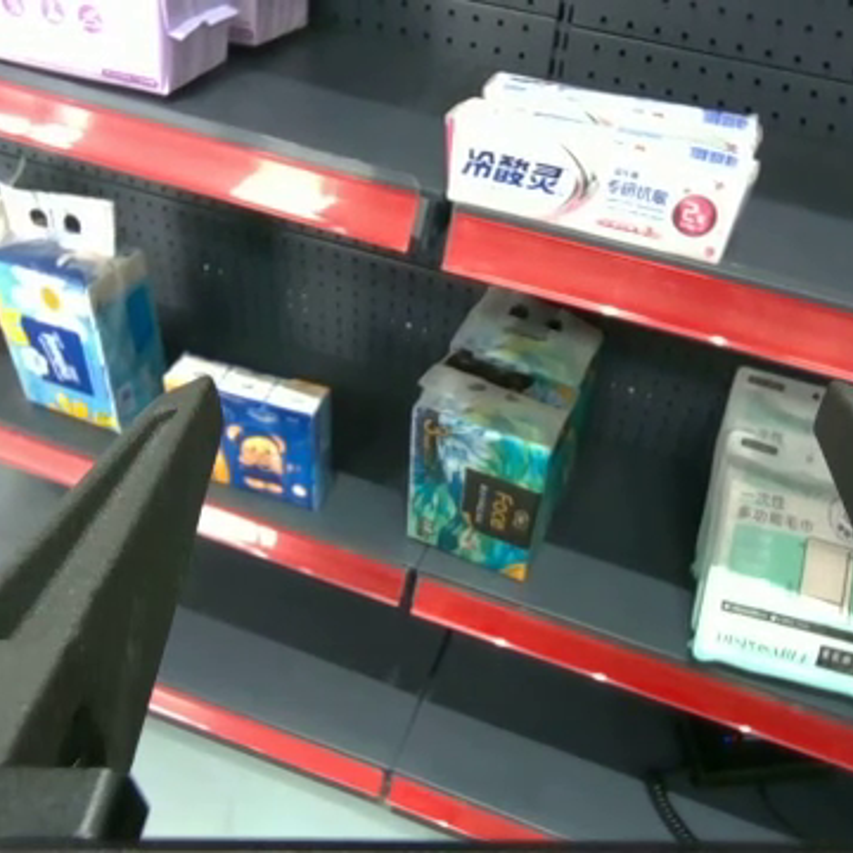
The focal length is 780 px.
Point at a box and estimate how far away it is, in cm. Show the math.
Position in the image: (74, 306)
Endpoints: (60, 248), (95, 423)
Size in the image = sqrt((95 - 60)**2 + (423 - 248)**2) = 178 px
Real size ~ 18.8 cm
Distance = focal length * real size / size in the image = 780 * 18.8 / 178 = 82.4 cm
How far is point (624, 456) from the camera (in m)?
0.944
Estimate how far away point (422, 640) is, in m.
1.126
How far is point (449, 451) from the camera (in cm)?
70.6
